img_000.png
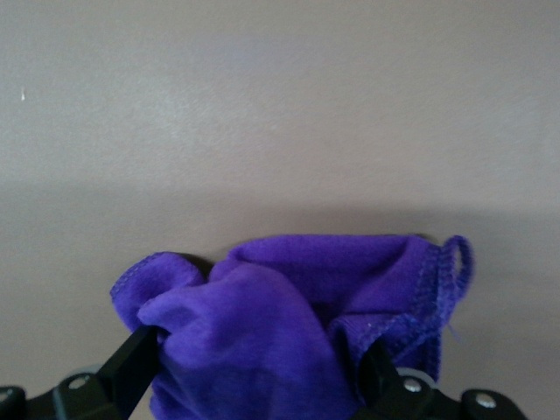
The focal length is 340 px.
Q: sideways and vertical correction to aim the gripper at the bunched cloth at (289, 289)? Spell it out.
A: right one centimetre, up three centimetres
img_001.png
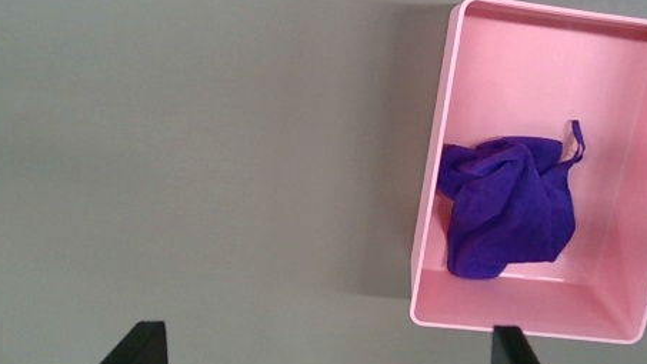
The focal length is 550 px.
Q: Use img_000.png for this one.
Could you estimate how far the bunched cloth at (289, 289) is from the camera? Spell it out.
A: fourteen centimetres
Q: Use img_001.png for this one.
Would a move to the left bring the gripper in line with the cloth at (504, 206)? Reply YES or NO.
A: NO
